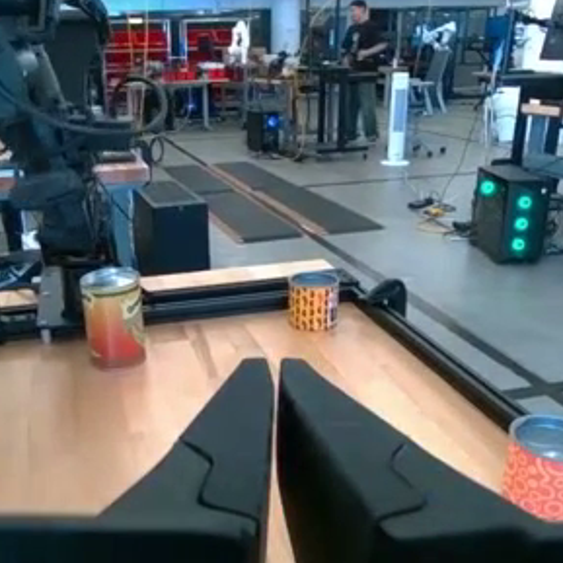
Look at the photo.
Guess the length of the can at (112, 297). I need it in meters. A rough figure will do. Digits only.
0.11
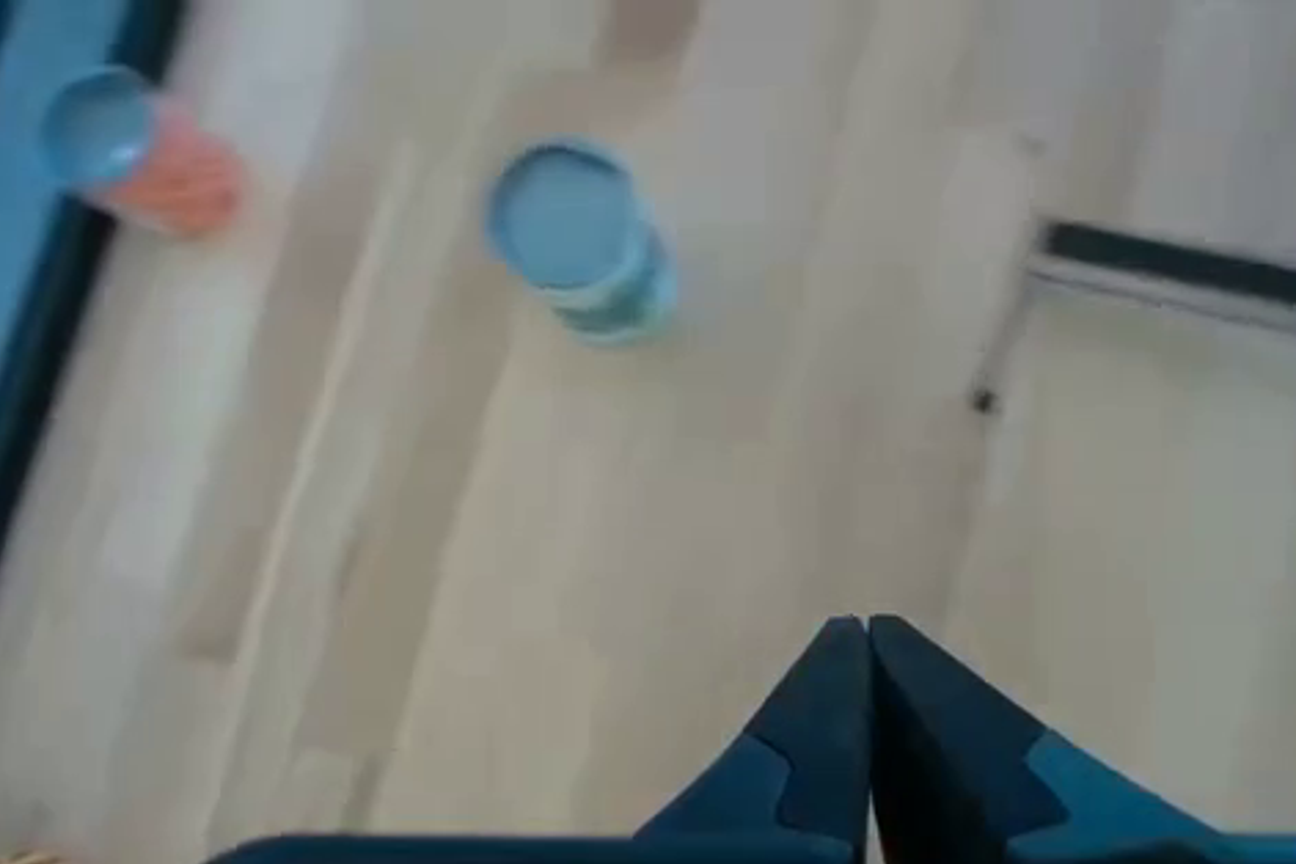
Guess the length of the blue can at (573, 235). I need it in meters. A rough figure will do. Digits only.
0.10
